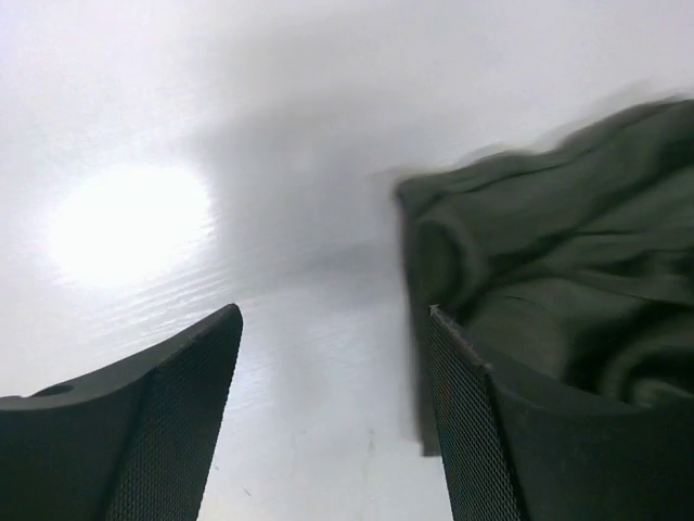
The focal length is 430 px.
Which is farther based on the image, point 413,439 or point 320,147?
point 413,439

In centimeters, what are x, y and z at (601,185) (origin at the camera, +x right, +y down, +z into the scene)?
(15.9, -4.9, 26.3)

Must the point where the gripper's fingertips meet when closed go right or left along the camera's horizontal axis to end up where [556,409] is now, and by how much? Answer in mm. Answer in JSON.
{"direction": "right", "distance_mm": 37}

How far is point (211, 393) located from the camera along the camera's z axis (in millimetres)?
118

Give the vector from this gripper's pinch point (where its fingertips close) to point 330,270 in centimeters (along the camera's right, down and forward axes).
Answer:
(-0.3, -1.2, 11.0)

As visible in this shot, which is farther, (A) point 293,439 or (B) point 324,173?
(A) point 293,439

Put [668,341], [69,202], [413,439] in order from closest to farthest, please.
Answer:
[69,202] < [668,341] < [413,439]

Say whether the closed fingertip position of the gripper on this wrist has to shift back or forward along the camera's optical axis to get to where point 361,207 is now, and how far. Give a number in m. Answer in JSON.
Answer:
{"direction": "forward", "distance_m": 0.104}

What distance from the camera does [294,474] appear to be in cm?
29.3

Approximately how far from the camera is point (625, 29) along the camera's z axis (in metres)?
0.254

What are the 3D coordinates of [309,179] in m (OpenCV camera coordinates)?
(-0.020, -0.048, 0.244)

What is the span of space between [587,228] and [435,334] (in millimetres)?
192

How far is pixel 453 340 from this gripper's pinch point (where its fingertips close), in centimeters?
5.3

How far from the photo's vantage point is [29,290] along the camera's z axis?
232 millimetres

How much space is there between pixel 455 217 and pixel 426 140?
49 millimetres

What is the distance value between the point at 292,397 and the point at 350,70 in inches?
7.94

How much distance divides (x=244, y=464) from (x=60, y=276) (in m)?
0.163

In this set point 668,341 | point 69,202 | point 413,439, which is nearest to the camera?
point 69,202

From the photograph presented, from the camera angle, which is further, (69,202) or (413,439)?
(413,439)

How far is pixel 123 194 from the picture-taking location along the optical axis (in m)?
0.228

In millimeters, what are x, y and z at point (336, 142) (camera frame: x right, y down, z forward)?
(-5, -68, 241)

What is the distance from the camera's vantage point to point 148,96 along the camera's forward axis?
0.218 m

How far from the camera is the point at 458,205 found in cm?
25.8

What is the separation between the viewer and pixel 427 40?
23.6 cm

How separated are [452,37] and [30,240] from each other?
0.255 metres

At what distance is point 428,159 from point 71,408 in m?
0.228

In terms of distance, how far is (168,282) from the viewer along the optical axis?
0.801 feet
